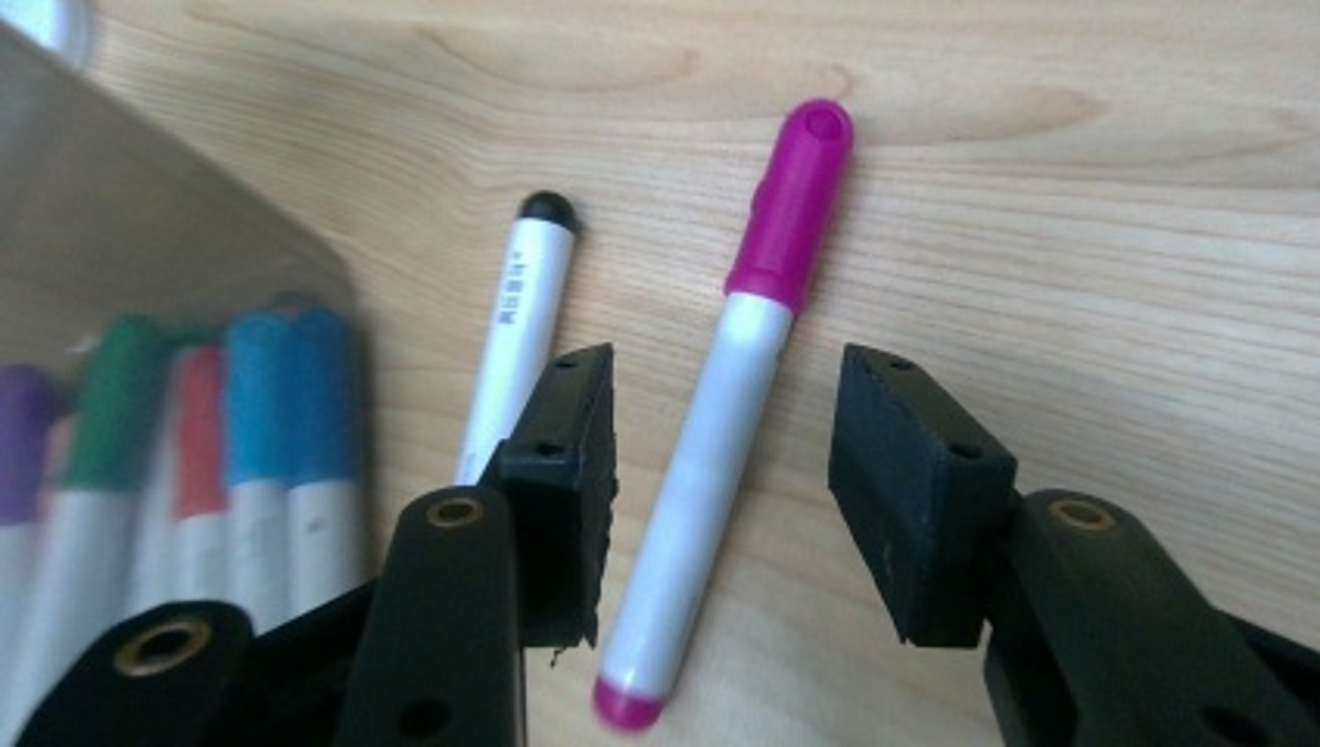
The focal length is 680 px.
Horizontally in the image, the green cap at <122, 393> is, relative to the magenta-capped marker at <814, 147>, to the left.
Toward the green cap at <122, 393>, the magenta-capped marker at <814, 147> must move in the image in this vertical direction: down.
